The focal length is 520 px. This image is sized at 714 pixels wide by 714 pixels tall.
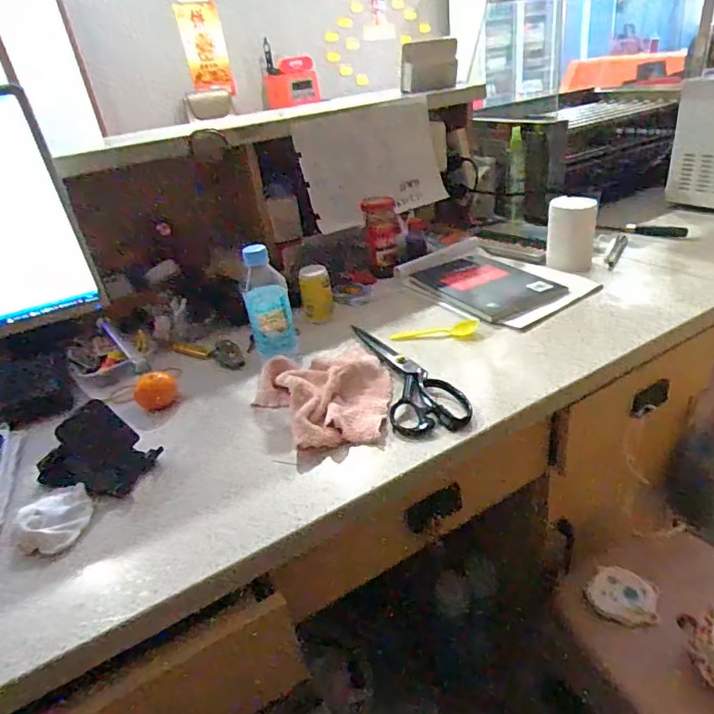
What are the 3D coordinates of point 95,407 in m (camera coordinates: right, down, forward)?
(-0.308, 0.059, 0.631)

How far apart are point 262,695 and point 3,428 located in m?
0.481

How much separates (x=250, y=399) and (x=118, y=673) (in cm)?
32.3

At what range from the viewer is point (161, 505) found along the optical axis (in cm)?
55.2

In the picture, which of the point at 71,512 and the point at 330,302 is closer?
the point at 71,512

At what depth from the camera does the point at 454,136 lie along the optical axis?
1094 mm

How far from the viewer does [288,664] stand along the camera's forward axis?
21.63 inches

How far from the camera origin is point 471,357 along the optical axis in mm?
693

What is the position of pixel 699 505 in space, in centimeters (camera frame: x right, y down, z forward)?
(60.7, 26.3, 88.4)

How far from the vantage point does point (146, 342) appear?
0.831 m

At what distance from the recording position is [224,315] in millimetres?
969

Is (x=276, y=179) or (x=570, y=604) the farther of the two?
(x=276, y=179)

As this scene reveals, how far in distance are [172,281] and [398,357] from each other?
0.420m

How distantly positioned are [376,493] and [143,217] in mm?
587

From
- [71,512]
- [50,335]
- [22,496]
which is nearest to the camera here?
[71,512]

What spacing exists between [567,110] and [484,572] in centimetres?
132.4

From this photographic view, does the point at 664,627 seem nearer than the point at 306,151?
Yes

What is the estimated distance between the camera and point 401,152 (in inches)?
39.74

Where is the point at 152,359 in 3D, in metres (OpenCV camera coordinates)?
(-0.324, 0.004, 0.844)

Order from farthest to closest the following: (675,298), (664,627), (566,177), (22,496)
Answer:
(566,177) > (675,298) > (664,627) > (22,496)

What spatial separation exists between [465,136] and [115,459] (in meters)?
0.940

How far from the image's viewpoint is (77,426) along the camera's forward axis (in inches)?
24.40

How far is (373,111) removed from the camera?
3.154 ft
